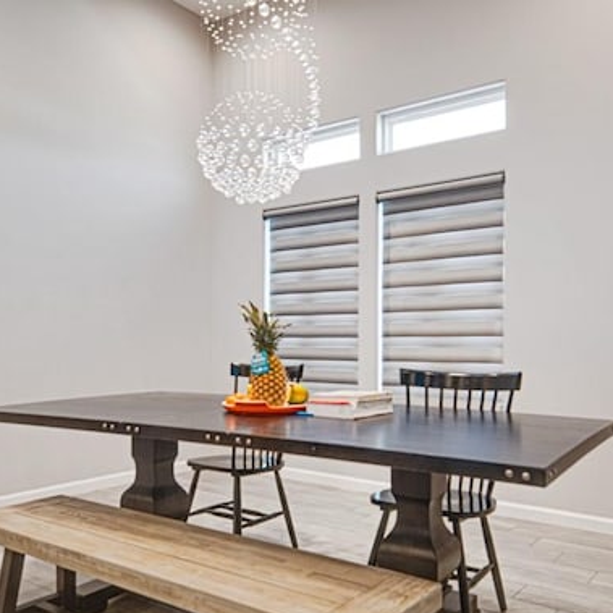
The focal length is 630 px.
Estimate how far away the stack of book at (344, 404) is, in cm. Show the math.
Endpoints: (305, 405), (393, 404)
Real size ≈ 32.0 cm
Size in pixels = √((393 − 305)² + (405 − 404)²) = 88 px
Depth = focal length × real size / size in pixels = 630 × 32.0 / 88 = 229.1 cm
